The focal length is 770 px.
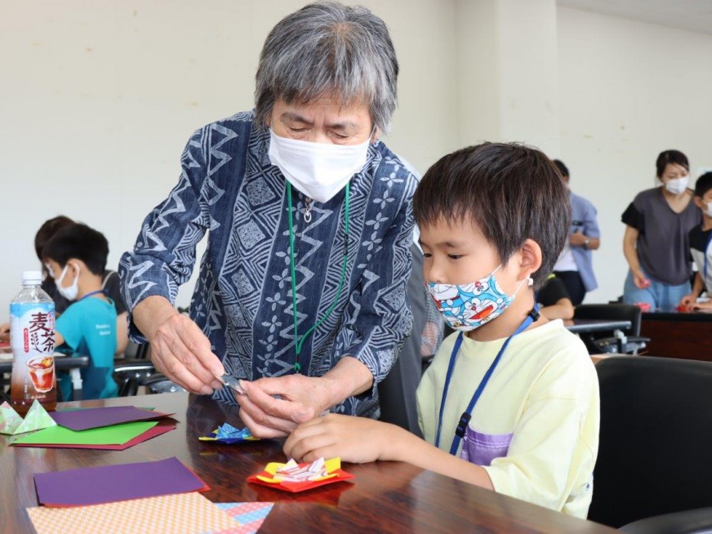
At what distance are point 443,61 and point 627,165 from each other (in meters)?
2.56

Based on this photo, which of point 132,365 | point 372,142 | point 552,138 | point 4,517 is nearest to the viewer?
point 4,517

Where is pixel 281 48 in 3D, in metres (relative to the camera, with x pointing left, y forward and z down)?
(0.11, 1.11, -0.32)

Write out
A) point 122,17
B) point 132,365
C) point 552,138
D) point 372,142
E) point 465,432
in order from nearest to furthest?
point 465,432
point 372,142
point 132,365
point 122,17
point 552,138

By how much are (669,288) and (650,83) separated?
3.83 metres

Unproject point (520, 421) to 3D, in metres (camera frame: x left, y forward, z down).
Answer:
(-0.21, 0.97, 0.19)

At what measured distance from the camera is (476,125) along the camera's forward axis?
6509 millimetres

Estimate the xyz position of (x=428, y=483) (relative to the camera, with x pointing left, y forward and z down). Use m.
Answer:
(-0.07, 0.77, 0.22)

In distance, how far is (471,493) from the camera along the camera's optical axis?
733mm

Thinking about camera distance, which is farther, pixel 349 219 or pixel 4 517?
pixel 349 219

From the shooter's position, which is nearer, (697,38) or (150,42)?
(150,42)

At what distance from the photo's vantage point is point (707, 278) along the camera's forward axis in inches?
197

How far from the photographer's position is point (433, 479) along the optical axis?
2.58 feet

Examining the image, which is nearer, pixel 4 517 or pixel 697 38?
pixel 4 517

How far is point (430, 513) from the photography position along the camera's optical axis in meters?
0.68

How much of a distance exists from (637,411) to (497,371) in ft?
0.79

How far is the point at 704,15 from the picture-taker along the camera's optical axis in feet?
26.2

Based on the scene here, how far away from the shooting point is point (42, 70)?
4863 millimetres

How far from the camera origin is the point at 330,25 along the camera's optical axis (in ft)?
3.67

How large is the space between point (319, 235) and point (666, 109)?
807 cm

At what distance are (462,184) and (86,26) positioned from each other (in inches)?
181

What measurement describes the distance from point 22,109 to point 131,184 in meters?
0.81

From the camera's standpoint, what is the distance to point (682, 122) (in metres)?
8.53
